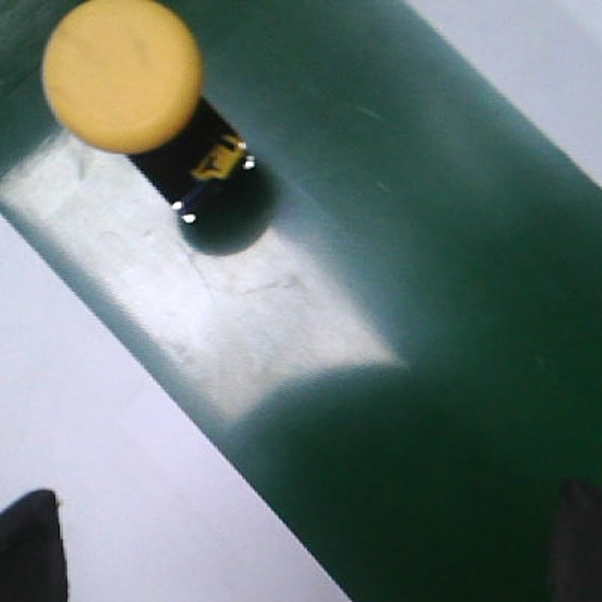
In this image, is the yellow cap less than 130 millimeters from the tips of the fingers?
yes
